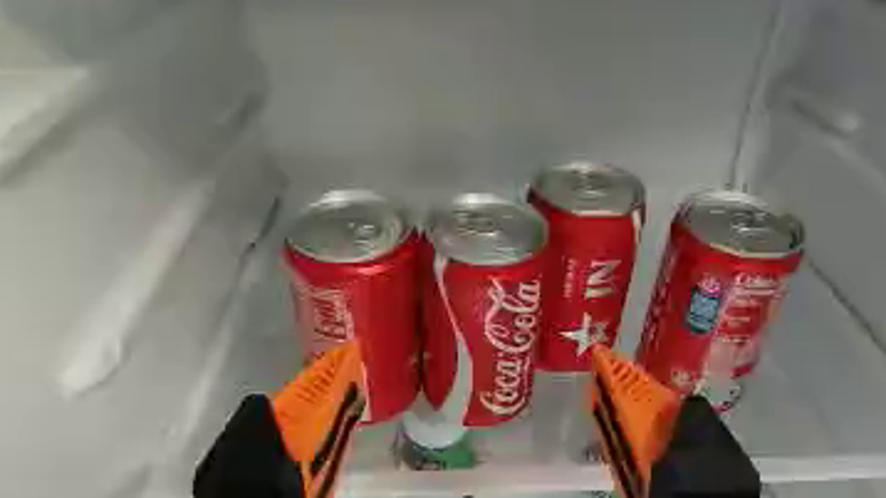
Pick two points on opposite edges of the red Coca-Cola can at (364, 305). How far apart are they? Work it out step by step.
Actual size ≈ 5.3 cm
Edge pixels: (295, 305), (417, 305)
Size in pixels = 417 − 295 = 122 px
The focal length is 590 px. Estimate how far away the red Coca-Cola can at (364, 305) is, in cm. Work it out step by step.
Depth = focal length × actual size / size in pixels = 590 × 5.3 / 122 = 25.6 cm
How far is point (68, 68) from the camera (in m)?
0.201
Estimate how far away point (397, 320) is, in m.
0.270
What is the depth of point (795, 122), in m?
0.429
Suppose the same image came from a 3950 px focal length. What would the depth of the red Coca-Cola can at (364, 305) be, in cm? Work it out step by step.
Depth = focal length × actual size / size in pixels = 3950 × 5.3 / 122 = 171.6 cm
